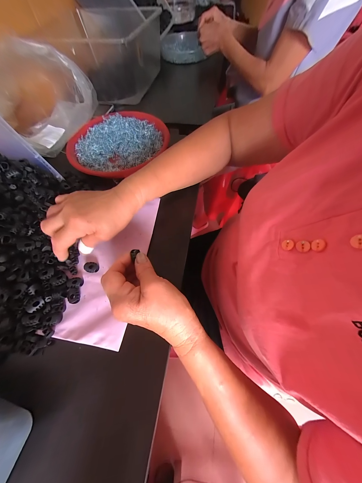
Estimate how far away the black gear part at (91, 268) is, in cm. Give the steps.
Endpoints: (83, 267), (99, 267)
True size: about 2.6 cm
Size in the image = 99 - 83 = 16 px
Focal length: about 170 px
Distance from the camera = focal length * true size / size in the image = 170 * 2.6 / 16 = 27.6 cm
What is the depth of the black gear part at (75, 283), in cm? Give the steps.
Endpoints: (67, 282), (83, 282)
True size: about 2.6 cm
Size in the image = 83 - 67 = 16 px
Distance from the camera = focal length * true size / size in the image = 170 * 2.6 / 16 = 27.6 cm
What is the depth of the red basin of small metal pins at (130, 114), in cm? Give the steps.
Endpoints: (66, 145), (168, 145)
True size: about 24.4 cm
Size in the image = 168 - 66 = 102 px
Distance from the camera = focal length * true size / size in the image = 170 * 24.4 / 102 = 40.7 cm
